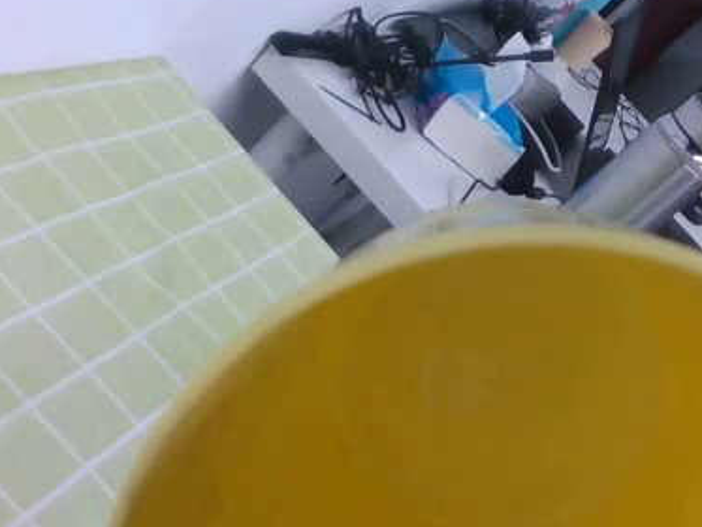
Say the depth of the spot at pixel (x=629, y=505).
6.5 inches
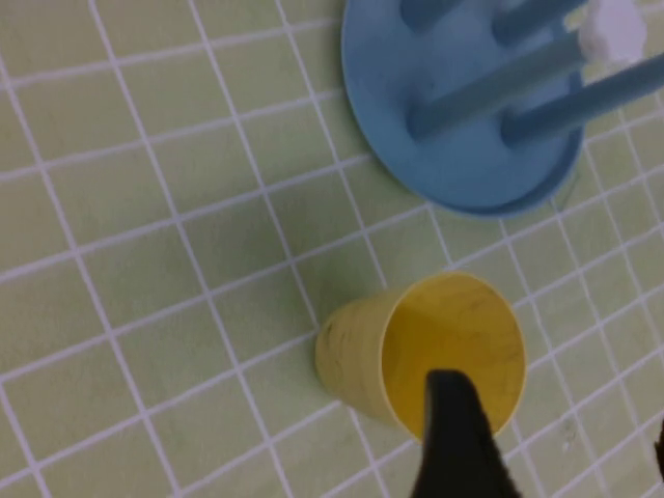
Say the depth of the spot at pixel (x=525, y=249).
15.9 inches
